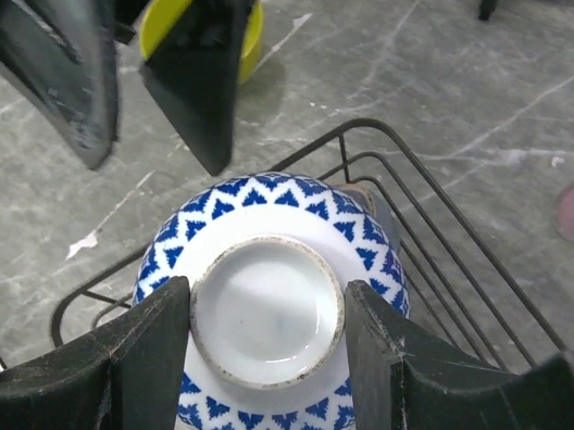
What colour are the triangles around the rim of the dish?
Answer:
Dark blue.
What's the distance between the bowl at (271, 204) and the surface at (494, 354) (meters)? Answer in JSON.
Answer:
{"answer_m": 0.260}
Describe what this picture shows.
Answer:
Black gripper fingers are at a round dish with a patterned rim, which sits in a dark wire rack on a grey marbled surface.
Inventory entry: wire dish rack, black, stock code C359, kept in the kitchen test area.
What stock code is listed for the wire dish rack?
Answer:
The stock code listed for the rack is C359.
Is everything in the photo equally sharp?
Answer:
No, the dark gripper parts at the upper left are blurry while the dish is fairly clear.
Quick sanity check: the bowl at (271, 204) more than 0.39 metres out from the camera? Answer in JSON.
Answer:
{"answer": false}
